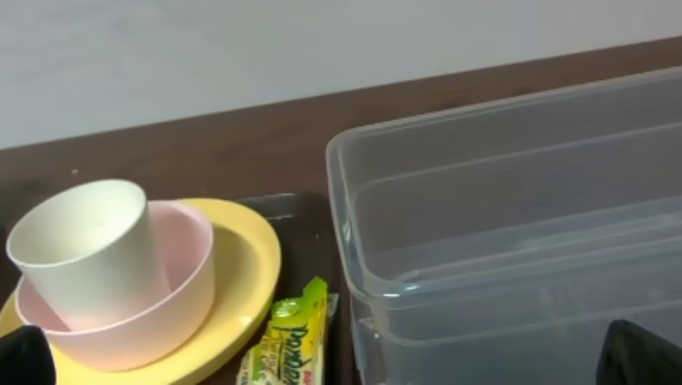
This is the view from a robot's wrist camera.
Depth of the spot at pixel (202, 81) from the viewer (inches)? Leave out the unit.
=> 24
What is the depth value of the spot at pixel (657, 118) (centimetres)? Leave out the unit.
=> 32
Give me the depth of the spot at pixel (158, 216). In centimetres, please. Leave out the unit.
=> 36
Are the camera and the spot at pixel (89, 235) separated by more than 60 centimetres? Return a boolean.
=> false
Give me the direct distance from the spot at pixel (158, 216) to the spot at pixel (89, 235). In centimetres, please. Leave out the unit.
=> 5
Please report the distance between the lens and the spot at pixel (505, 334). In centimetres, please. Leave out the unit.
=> 22
